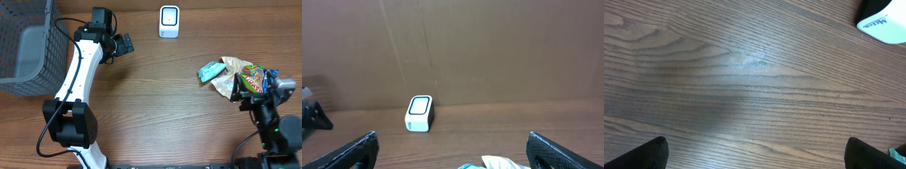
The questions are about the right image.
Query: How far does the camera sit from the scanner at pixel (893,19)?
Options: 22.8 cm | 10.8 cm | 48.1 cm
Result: 22.8 cm
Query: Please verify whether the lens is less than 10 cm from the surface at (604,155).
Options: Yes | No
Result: No
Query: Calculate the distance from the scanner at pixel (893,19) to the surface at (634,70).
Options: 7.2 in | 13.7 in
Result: 13.7 in
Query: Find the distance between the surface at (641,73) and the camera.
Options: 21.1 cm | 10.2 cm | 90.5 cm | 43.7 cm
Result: 21.1 cm
